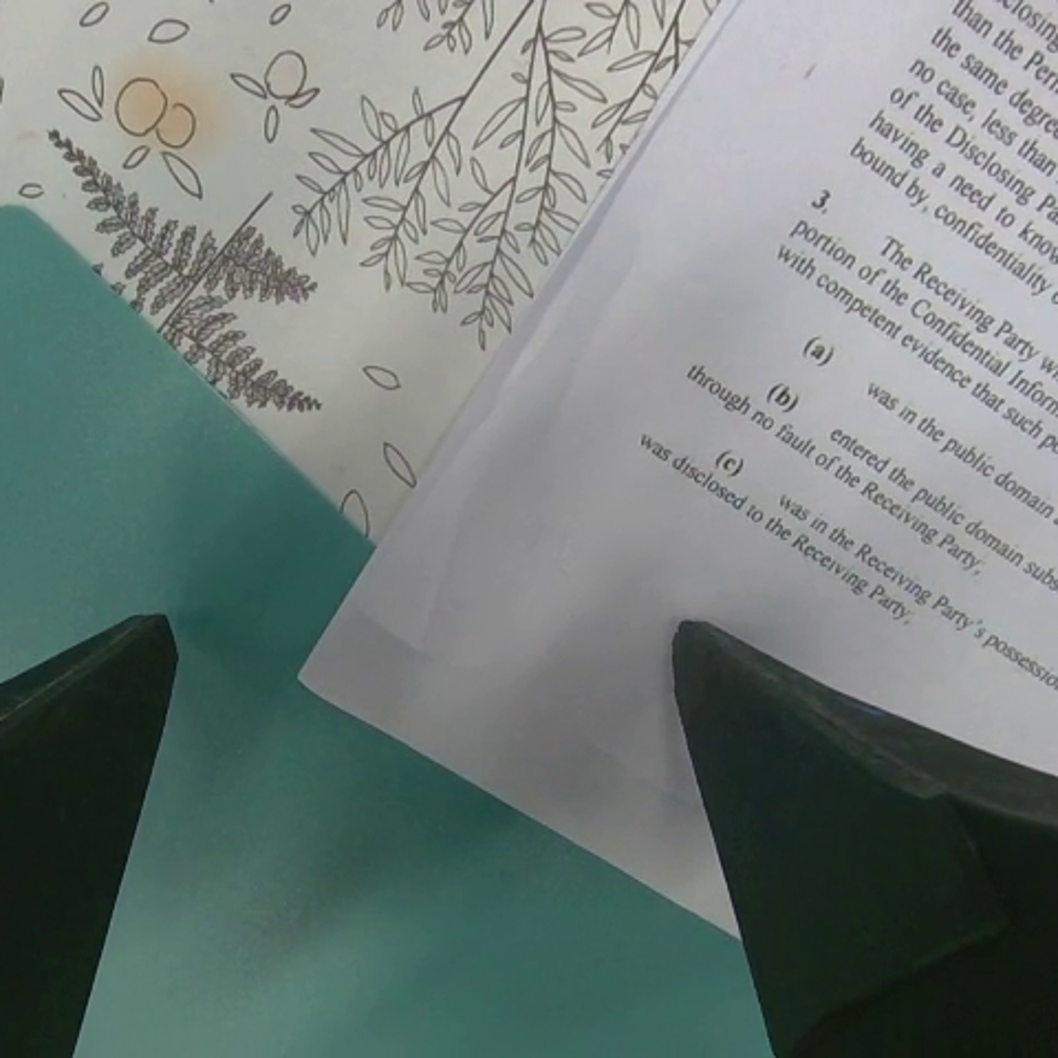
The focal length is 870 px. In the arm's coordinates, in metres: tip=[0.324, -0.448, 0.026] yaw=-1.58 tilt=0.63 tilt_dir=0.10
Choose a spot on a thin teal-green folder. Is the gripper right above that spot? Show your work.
Thin teal-green folder: at (27, 479)
Where the gripper would land: (423, 628)
Gap right in the picture ~ -0.072 m
Gap up in the picture ~ 0.026 m
Picture right, in the arm's axes = (cos(yaw), sin(yaw)) = (cos(-1.58), sin(-1.58)) = (-0.009, -1.000)
Picture up, in the arm's axes = (-sin(yaw), cos(yaw)) = (1.000, -0.009)
Move = gap right * picture right + gap up * picture up = -0.072 * (-0.009, -1.000) + 0.026 * (1.000, -0.009) = (0.027, 0.072) m
Goal = tip + move = (0.324, -0.448) + (0.027, 0.072) = (0.351, -0.376) m
Distance to move = sqrt(0.027**2 + 0.072**2) = 0.077 m
Lined up (within 0.02 m)? 0.077 >= 0.02, so no
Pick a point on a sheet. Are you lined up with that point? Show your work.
Sheet: at (829, 417)
Where the gripper would land: (423, 628)
Gap right in the picture ~ 0.066 m
Gap up in the picture ~ 0.040 m
Picture right, in the arm's axes = (cos(yaw), sin(yaw)) = (cos(-1.58), sin(-1.58)) = (-0.009, -1.000)
Picture up, in the arm's axes = (-sin(yaw), cos(yaw)) = (1.000, -0.009)
Move = gap right * picture right + gap up * picture up = 0.066 * (-0.009, -1.000) + 0.040 * (1.000, -0.009) = (0.039, -0.066) m
Goal = tip + move = (0.324, -0.448) + (0.039, -0.066) = (0.363, -0.514) m
Distance to move = sqrt(0.039**2 + (-0.066)**2) = 0.077 m
Lined up (within 0.02 m)? 0.077 >= 0.02, so no
